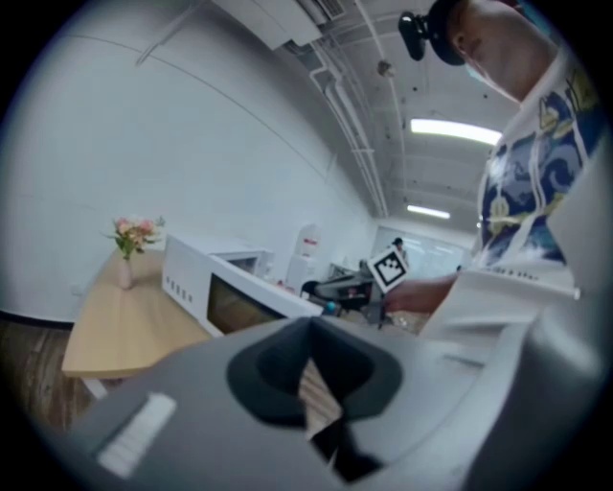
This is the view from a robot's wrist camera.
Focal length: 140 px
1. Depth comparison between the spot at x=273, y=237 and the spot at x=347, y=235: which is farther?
The spot at x=347, y=235 lies farther out.
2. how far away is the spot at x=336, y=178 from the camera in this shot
2.51m, roughly.
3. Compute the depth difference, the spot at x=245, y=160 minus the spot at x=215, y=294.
It's 0.82m deeper.
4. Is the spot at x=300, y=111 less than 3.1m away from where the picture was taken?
Yes.
